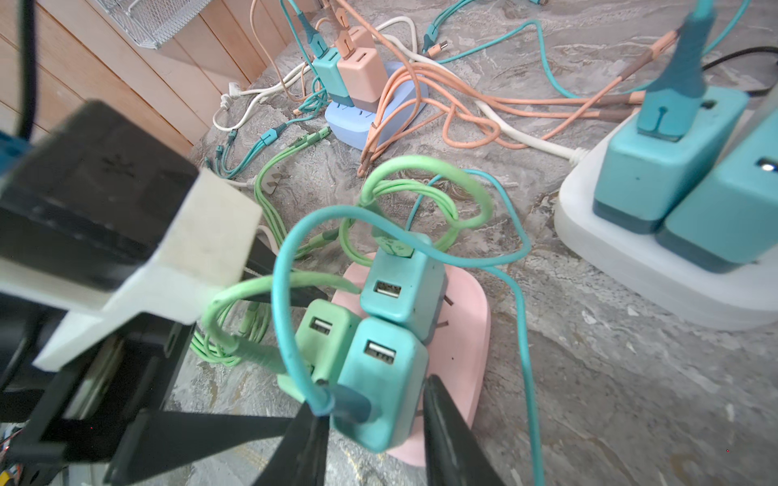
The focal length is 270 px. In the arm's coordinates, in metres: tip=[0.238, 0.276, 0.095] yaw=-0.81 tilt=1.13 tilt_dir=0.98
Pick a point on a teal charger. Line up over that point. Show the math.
Teal charger: at (387, 358)
Spot straight below the gripper: (367, 392)
Gap right in the image ≈ 0.005 m
Gap up in the image ≈ 0.011 m
Image right, in the arm's axes = (cos(yaw), sin(yaw)) = (cos(-0.81), sin(-0.81)) = (0.689, -0.724)
Image up, in the arm's axes = (-sin(yaw), cos(yaw)) = (0.724, 0.689)
Move = gap right × image right + gap up × image up = 0.005 × (0.689, -0.724) + 0.011 × (0.724, 0.689) = (0.011, 0.004) m
New position = tip + move = (0.238, 0.276) + (0.011, 0.004) = (0.249, 0.280) m
Distance to move = √(0.011² + 0.004²) = 0.012 m
Lined up before moving (within 0.02 m)? 0.012 < 0.02, so yes
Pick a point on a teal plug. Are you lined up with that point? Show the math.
Teal plug: at (403, 292)
Spot straight below the gripper: (367, 392)
Gap right in the image ≈ 0.013 m
Gap up in the image ≈ 0.036 m
Image right, in the arm's axes = (cos(yaw), sin(yaw)) = (cos(-0.81), sin(-0.81)) = (0.689, -0.724)
Image up, in the arm's axes = (-sin(yaw), cos(yaw)) = (0.724, 0.689)
Move = gap right × image right + gap up × image up = 0.013 × (0.689, -0.724) + 0.036 × (0.724, 0.689) = (0.035, 0.015) m
New position = tip + move = (0.238, 0.276) + (0.035, 0.015) = (0.273, 0.291) m
Distance to move = √(0.035² + 0.015²) = 0.038 m
Lined up (within 0.02 m)? 0.038 ≥ 0.02, so no
